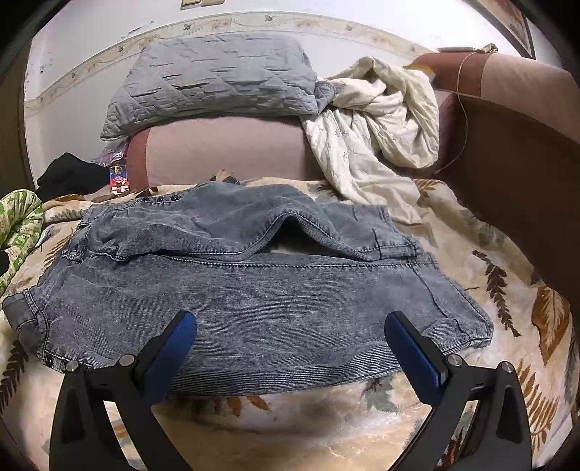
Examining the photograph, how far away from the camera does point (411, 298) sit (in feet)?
0.729

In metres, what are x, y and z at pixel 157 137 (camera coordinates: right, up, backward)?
(-0.346, 0.291, -0.456)

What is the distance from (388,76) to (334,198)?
1.413ft

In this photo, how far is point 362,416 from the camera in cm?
12.9

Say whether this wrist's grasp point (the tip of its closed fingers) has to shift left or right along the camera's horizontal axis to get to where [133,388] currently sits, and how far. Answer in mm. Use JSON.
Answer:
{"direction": "left", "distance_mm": 52}

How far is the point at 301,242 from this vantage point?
29.2cm

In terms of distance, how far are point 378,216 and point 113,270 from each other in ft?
1.389

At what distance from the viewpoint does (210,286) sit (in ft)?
0.760

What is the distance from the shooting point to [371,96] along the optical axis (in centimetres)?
42.7

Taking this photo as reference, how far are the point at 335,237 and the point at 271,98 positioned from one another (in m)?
0.382

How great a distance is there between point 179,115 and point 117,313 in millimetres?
509

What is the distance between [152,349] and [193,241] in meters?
0.214

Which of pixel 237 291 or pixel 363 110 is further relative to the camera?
pixel 363 110

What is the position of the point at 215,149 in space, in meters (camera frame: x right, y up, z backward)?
(-0.178, 0.239, -0.480)

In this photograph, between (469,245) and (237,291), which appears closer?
(237,291)

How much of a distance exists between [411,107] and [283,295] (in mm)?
634

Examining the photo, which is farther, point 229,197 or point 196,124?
point 196,124

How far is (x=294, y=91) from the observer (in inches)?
16.57

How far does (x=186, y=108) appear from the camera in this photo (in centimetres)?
43.6

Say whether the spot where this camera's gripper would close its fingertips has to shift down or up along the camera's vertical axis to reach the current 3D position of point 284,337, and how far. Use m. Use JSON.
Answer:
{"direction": "down", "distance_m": 0.043}

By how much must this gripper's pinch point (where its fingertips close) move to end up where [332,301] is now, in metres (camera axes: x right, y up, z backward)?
(0.044, -0.018, -0.092)

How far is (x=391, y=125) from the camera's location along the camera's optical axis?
18.45 inches

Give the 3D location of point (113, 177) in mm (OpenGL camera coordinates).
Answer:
(-510, 207, -472)

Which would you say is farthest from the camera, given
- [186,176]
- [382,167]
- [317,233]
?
[186,176]

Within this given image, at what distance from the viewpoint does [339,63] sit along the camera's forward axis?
0.502 metres

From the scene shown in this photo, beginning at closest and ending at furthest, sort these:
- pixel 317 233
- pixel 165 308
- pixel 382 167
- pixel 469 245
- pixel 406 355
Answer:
pixel 406 355, pixel 165 308, pixel 317 233, pixel 469 245, pixel 382 167

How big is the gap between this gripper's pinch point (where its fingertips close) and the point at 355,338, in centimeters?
9.3
